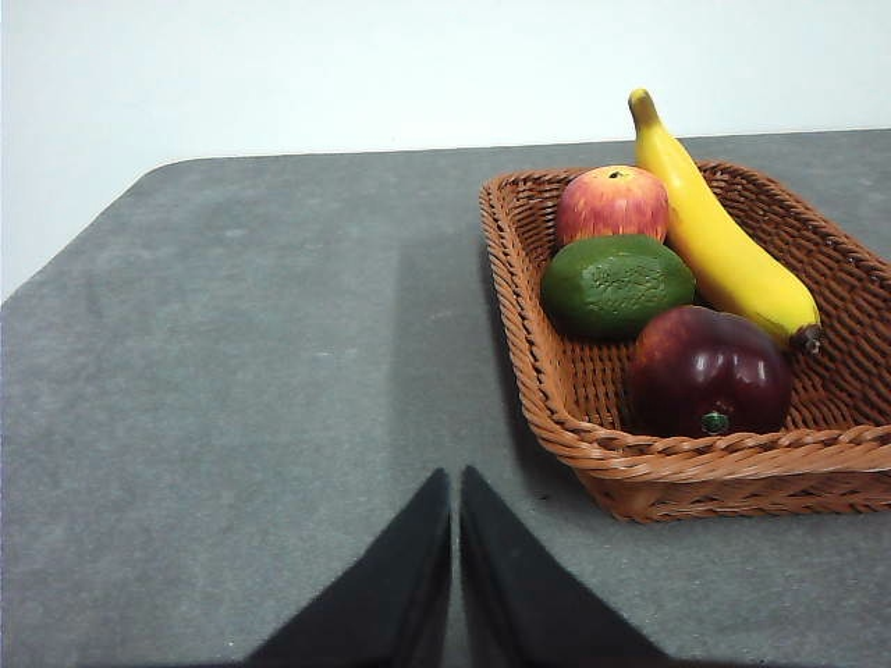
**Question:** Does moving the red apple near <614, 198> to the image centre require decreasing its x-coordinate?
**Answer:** yes

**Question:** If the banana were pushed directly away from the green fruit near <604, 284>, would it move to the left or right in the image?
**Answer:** right

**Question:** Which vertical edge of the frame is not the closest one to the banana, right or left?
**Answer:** left

